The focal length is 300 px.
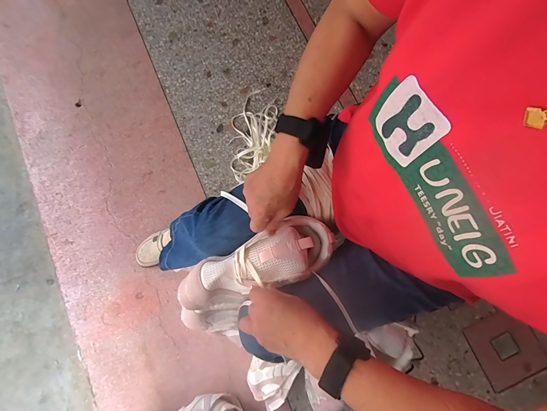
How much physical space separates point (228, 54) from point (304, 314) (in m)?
1.054

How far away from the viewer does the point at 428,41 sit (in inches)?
8.53

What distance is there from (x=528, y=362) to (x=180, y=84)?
144.0cm

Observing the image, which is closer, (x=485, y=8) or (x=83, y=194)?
(x=485, y=8)

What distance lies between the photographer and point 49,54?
121.0 centimetres

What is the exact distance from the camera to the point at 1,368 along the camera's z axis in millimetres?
952

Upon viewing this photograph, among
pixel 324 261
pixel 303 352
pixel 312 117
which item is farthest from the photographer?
pixel 324 261

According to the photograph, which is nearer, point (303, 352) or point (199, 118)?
point (303, 352)

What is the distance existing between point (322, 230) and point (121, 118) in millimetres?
927

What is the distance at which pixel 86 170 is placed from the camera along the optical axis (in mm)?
1026

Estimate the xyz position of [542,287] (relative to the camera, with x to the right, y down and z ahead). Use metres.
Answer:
(0.171, 0.052, 0.191)

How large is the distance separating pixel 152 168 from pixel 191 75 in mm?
378

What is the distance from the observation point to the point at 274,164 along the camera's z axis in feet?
1.296

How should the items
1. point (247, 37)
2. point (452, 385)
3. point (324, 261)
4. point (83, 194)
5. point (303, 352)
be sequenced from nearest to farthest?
point (303, 352) → point (324, 261) → point (452, 385) → point (83, 194) → point (247, 37)

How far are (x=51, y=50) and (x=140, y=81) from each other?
18.37 inches

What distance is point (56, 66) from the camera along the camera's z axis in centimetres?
116.4

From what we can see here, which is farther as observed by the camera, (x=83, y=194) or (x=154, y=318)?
(x=83, y=194)

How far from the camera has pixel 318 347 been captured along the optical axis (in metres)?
0.318

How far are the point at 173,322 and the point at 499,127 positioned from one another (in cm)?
91.9

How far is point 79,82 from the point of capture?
1126 millimetres

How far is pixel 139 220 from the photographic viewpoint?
0.960 meters

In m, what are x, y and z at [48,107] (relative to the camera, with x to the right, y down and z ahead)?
(-0.840, -0.364, 1.123)

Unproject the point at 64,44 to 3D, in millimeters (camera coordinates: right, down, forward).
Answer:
(-835, -644, 1200)
